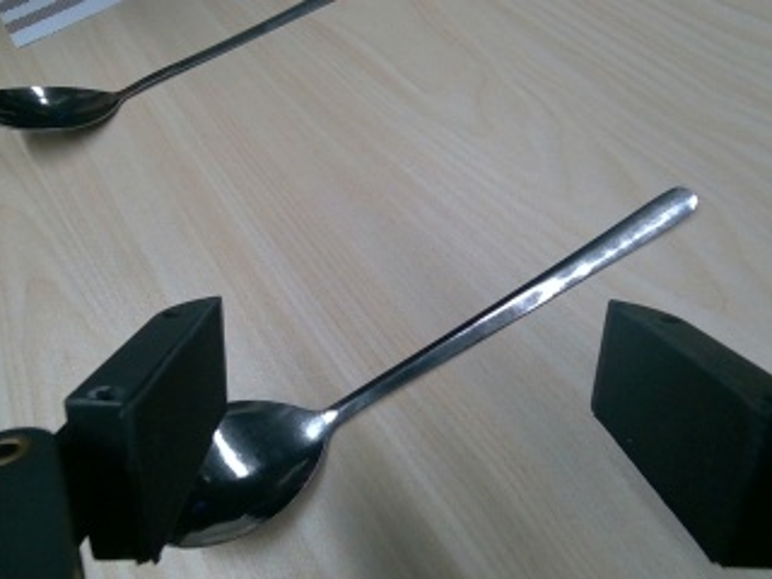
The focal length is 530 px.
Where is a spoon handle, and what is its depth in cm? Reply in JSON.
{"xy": [659, 215], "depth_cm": 16.6}
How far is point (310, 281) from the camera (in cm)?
17.0
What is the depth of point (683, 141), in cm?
18.0
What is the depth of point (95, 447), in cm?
6.4
